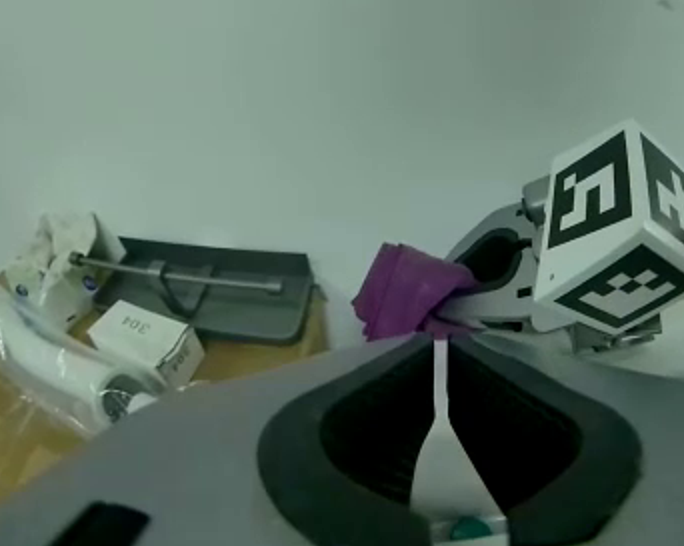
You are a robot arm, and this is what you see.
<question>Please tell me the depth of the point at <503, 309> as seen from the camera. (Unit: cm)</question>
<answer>18.2</answer>
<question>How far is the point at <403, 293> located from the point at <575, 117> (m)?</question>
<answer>0.266</answer>
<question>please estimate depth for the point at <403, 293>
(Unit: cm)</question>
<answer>21.8</answer>
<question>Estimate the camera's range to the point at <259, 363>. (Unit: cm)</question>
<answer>35.8</answer>
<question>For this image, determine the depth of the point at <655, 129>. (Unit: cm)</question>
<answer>20.3</answer>
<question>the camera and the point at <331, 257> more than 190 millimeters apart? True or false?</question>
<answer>true</answer>
